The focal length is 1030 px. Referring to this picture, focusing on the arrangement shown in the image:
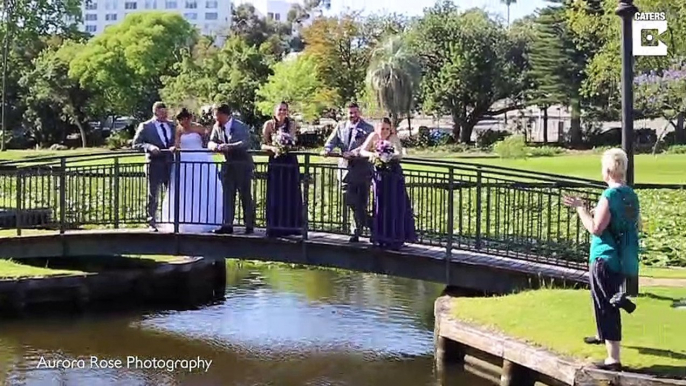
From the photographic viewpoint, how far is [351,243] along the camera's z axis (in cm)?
1300

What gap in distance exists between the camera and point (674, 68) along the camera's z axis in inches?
1459

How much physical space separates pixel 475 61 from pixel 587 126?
7.60 meters

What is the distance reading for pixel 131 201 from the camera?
15.4m

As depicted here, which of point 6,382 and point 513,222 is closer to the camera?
point 6,382

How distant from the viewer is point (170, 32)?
69000 millimetres

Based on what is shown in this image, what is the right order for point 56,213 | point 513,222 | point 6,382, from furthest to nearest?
point 56,213, point 513,222, point 6,382

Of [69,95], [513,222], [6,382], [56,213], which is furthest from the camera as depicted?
[69,95]

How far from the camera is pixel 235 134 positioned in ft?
44.0

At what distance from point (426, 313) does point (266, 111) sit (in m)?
41.1

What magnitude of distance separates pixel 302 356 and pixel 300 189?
232cm

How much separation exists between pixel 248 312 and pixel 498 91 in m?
49.5

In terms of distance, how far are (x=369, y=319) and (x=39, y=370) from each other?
4823 mm

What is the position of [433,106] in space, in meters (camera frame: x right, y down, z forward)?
(5.44, -5.20, 61.72)

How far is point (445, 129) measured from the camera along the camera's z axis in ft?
228

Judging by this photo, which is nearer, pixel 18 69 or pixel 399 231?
pixel 399 231

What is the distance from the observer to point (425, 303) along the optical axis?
15734 millimetres

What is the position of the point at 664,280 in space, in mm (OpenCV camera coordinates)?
(3978, 1083, 12703)

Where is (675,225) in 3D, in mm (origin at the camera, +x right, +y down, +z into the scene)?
(5931, 580, 18312)

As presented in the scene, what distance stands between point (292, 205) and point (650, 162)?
27.6 meters

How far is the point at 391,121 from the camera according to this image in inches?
507

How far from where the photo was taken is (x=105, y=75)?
6047 cm

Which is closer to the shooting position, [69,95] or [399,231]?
[399,231]
